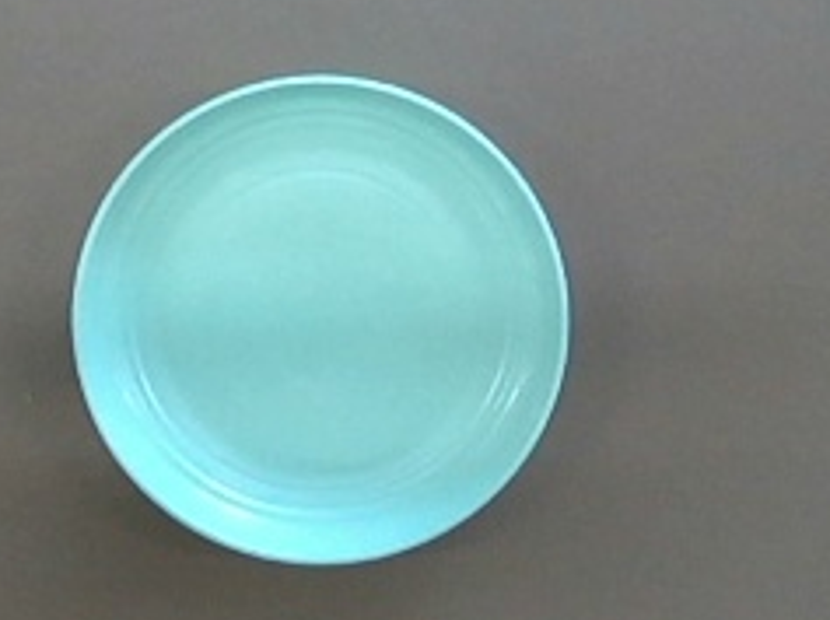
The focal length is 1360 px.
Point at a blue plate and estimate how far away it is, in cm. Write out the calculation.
Location: (323, 288)
Endpoints: (75, 320), (565, 320)
Apparent size = 565 − 75 = 490 px
Physical size ≈ 19.6 cm
Depth = focal length × physical size / apparent size = 1360 × 19.6 / 490 = 54.4 cm
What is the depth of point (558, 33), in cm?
55.3
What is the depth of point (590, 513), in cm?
57.2
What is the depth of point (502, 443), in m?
0.550
